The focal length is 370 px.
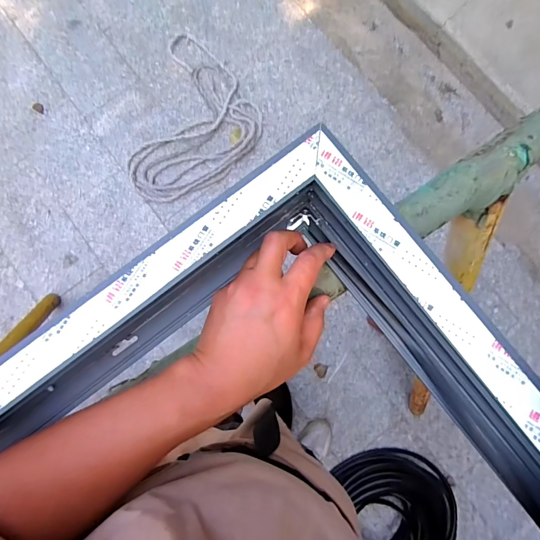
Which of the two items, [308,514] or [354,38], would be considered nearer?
[308,514]

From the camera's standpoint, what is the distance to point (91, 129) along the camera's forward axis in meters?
1.580

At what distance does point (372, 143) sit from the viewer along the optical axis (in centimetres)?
158.9

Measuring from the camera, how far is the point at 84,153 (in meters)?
1.561

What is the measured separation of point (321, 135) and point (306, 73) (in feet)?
4.957

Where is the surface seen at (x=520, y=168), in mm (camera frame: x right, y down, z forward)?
(280, -113, 417)

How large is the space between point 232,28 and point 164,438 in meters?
1.850

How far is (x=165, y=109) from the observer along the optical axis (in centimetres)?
160.8

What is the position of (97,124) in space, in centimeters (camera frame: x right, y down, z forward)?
(-74.3, -62.4, 159.0)

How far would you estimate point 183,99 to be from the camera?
161.9 cm

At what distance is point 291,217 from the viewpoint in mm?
393

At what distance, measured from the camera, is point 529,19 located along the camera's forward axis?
5.233 ft

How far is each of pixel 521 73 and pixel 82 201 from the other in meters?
1.866

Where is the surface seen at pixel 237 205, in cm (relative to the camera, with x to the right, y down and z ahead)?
(-2.8, -5.6, 32.1)

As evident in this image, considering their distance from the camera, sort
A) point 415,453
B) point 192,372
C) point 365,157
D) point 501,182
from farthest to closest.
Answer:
point 365,157, point 415,453, point 501,182, point 192,372

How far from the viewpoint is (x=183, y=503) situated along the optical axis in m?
0.305

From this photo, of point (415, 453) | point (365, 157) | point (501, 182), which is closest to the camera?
point (501, 182)

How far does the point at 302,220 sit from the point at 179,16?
176.1 cm

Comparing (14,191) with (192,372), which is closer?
(192,372)

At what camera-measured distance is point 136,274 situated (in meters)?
0.311

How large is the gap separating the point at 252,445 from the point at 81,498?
182mm

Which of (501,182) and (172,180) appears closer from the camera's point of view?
(501,182)

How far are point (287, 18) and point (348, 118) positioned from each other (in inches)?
21.90
